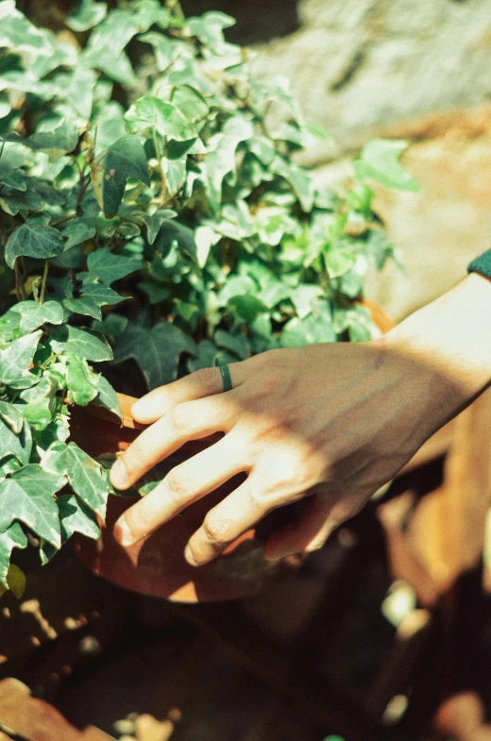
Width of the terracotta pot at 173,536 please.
20.6 centimetres.
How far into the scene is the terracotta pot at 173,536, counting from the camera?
52.0 centimetres.
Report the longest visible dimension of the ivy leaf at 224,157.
5.4 centimetres.
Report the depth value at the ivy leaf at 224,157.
55.9 centimetres.
